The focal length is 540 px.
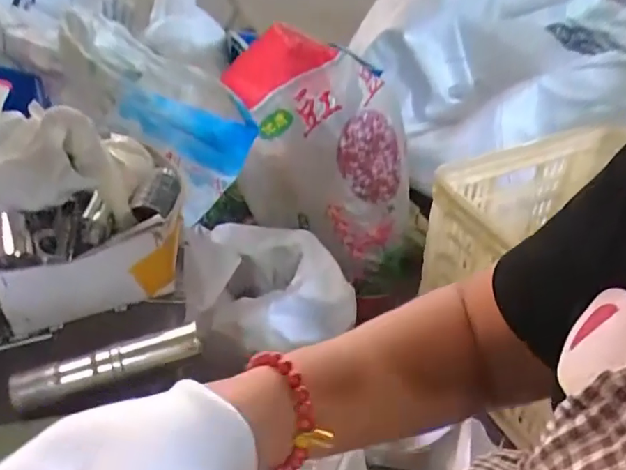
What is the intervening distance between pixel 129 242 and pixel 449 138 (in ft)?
3.26

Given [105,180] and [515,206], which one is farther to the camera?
[515,206]

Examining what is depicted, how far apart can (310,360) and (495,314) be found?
152mm

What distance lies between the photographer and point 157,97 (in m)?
0.70

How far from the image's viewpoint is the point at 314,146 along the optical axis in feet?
3.32

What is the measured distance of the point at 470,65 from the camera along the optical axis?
4.608 feet

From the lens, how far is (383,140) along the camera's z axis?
1.05 m

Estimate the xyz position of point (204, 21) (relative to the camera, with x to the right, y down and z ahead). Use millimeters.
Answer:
(-252, -497, 1255)

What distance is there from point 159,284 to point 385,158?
685mm

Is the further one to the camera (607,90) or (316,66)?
(607,90)

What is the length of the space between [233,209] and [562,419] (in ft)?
2.84

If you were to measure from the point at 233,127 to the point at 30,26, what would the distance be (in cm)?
70.3

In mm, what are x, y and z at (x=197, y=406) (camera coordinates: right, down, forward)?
(-51, 77, 241)

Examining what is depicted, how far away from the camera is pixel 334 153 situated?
40.49 inches

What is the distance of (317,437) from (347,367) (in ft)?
0.16

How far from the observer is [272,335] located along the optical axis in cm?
82.6

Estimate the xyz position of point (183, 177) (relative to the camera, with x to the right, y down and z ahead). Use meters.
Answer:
(-0.196, -0.087, 0.817)

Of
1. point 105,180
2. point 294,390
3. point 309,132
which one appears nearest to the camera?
point 294,390

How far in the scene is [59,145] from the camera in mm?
372

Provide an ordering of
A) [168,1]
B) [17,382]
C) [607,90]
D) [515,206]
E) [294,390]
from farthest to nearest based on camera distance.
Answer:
[607,90], [168,1], [515,206], [17,382], [294,390]

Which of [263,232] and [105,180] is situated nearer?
[105,180]

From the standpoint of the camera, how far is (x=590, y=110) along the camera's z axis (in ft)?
4.73

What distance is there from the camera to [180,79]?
2.846 feet
